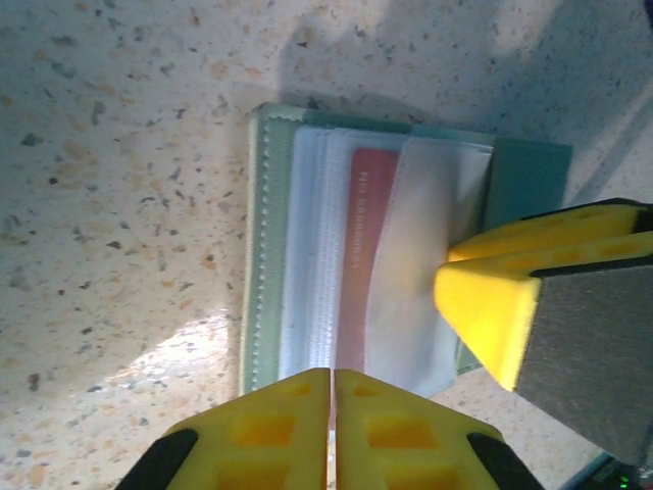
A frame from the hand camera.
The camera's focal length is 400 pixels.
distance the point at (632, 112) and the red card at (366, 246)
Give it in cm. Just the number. 20.9
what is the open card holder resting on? it's lying on a speckled, light-coloured surface.
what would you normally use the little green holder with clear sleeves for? keeping cards in
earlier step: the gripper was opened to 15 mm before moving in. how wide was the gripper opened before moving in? 15 mm
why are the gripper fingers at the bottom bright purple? they aren't purple, they're yellow.
